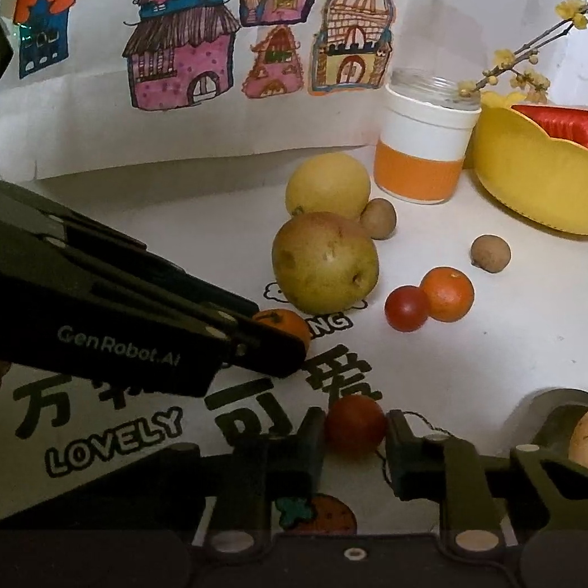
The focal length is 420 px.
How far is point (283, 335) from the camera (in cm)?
16.1
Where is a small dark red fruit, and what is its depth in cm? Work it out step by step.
Location: (407, 302)
Edges: (406, 285), (406, 331)
Size in the image = 331 - 285 = 46 px
Real size: about 2.4 cm
Depth = focal length * real size / size in the image = 420 * 2.4 / 46 = 21.9 cm
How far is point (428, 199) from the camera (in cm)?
35.2
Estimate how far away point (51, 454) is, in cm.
13.5
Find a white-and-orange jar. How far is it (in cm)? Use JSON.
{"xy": [429, 123], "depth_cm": 30.2}
